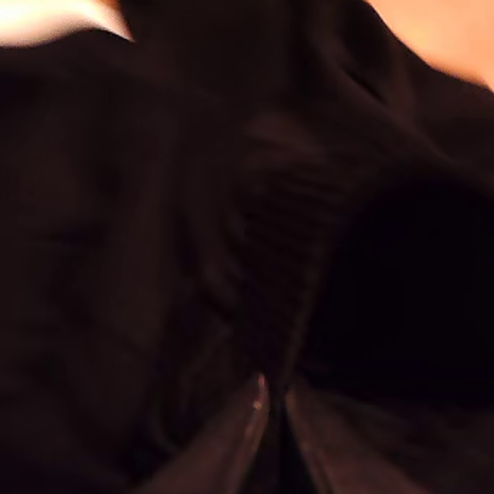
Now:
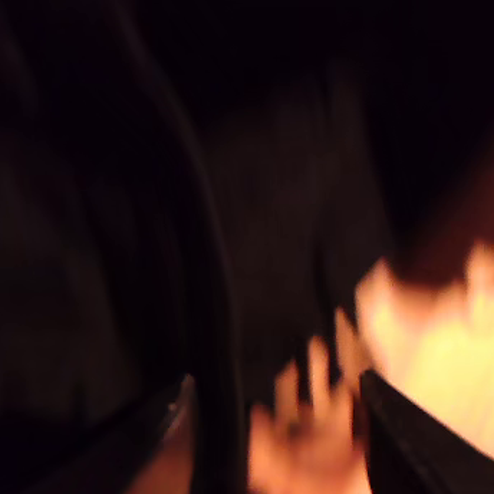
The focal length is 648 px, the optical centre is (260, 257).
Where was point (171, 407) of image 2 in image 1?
on the gripper
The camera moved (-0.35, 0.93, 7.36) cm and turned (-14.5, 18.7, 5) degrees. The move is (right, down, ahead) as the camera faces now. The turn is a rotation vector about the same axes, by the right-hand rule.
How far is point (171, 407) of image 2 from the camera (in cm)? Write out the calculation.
Match in image 1: it moves with the camera, so can't triangulate
Depth by eye ~ 11.8 cm
